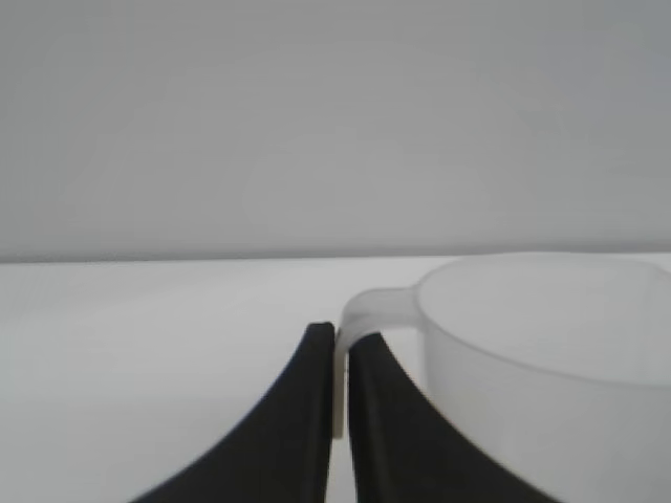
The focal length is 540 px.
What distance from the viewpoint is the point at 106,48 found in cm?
34.3

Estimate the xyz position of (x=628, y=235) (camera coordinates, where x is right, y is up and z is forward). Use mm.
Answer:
(215, 1, 409)

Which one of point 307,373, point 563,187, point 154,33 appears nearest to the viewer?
point 307,373

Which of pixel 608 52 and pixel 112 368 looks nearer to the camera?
pixel 112 368

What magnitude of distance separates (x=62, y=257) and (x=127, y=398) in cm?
19.9

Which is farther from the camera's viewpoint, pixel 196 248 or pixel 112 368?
pixel 196 248

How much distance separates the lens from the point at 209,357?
299 mm

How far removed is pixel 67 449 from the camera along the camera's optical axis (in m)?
0.25

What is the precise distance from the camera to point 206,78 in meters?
0.35

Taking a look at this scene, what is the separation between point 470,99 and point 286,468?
0.33 m

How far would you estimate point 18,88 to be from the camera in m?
0.36

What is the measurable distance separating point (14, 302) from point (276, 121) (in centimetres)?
20.2

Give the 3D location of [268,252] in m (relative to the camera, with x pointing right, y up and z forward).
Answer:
(-0.059, -0.012, 0.421)

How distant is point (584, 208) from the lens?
39.7 centimetres

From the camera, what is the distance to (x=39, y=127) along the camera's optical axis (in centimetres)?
37.1

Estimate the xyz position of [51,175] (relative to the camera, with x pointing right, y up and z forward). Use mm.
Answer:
(-212, 45, 390)

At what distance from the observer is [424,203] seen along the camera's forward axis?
39.4cm

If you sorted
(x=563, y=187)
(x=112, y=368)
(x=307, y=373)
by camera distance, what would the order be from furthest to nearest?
(x=563, y=187) > (x=112, y=368) > (x=307, y=373)

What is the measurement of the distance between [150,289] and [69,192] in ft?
0.37

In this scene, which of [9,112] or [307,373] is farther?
[9,112]

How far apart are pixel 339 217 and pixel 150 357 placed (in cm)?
16.8

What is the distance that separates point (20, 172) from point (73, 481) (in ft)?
0.81

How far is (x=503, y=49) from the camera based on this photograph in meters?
0.34
